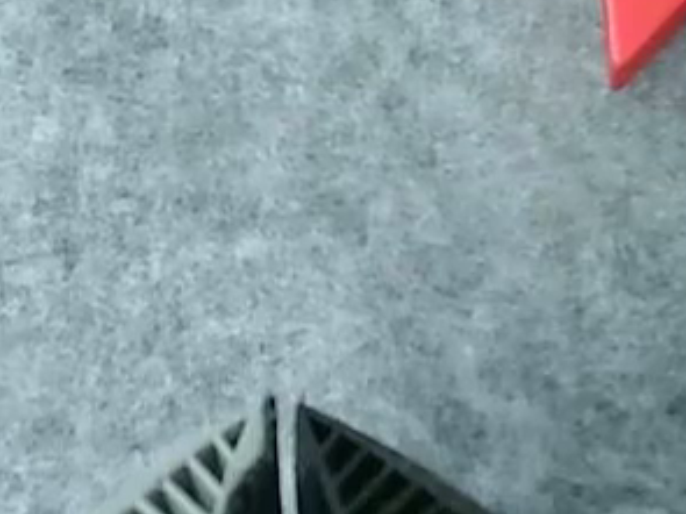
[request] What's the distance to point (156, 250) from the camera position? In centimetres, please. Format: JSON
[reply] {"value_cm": 15.4}
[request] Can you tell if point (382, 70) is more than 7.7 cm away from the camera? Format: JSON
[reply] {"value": true}
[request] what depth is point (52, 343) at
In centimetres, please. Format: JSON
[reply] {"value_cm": 15.4}
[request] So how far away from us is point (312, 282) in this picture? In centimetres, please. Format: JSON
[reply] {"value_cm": 14.9}
